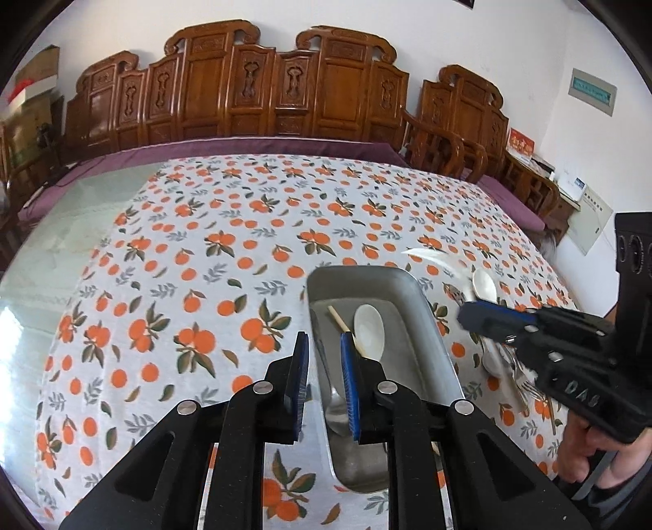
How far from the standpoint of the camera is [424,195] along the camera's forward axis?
22.00 inches

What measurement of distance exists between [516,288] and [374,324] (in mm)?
330

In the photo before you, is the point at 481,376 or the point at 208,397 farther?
the point at 481,376

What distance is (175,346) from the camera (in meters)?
0.221

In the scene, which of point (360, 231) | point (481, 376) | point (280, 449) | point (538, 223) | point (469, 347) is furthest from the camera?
point (538, 223)

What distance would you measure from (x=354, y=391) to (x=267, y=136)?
1.290 m

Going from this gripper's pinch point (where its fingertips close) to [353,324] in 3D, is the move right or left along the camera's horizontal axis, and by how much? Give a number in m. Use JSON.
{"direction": "right", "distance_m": 0.030}

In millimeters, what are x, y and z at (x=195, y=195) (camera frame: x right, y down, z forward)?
(-253, -160, 422)

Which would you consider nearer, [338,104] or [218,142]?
[218,142]

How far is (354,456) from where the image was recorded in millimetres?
176

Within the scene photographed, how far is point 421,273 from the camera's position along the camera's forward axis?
13.94 inches

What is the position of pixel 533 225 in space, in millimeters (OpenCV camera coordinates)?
(1051, -262, 928)

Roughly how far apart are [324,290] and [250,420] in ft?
0.707

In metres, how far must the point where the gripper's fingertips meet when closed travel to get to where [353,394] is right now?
0.053

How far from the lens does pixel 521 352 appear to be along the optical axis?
0.101 meters

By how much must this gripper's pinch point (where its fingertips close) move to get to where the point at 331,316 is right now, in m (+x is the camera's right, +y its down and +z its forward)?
(0.007, 0.009, 0.145)

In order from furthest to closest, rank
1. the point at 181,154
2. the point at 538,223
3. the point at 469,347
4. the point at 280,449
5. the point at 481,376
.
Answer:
the point at 538,223
the point at 181,154
the point at 469,347
the point at 481,376
the point at 280,449

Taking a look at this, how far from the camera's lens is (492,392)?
0.229 meters

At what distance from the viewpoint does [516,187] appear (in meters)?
1.161

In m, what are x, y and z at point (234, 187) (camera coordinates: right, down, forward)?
(-0.182, -0.179, 0.453)

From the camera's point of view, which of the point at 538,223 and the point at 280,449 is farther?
the point at 538,223

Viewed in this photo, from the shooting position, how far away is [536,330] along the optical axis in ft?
0.335

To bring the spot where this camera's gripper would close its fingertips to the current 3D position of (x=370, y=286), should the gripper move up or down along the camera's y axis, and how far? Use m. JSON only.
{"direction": "up", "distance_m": 0.024}

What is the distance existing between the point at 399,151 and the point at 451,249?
954 millimetres

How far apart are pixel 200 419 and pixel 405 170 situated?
75.1 cm

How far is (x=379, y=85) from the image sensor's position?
1.003 metres

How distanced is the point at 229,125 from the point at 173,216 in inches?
37.25
